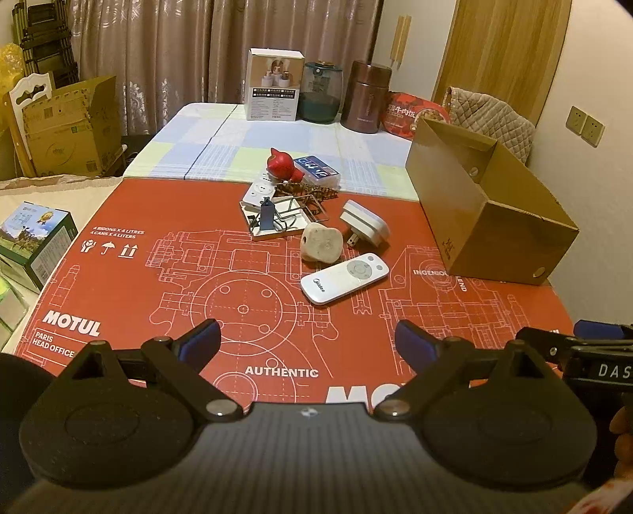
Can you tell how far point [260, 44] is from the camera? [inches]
around 52in
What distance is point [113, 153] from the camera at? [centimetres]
around 110cm
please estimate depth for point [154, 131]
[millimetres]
around 1604mm
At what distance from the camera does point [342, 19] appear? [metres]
around 1.23m
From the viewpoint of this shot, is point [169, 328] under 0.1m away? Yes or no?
no
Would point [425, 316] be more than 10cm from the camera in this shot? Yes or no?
yes
